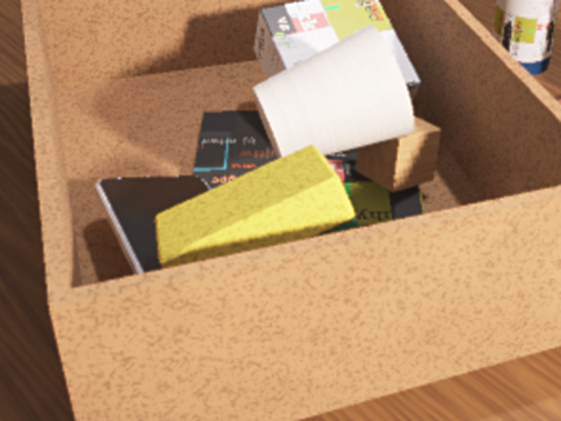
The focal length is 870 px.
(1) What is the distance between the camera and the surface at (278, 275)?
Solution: 42.4 cm
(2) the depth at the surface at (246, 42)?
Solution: 78.7 cm
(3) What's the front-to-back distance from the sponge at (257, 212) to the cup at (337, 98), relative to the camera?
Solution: 8.5 cm
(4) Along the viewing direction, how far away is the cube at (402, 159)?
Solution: 59.9 cm
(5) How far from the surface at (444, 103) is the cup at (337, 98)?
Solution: 15.3 cm
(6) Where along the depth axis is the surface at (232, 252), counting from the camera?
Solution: 46.8 cm
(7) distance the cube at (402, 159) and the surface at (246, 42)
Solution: 24.8 cm
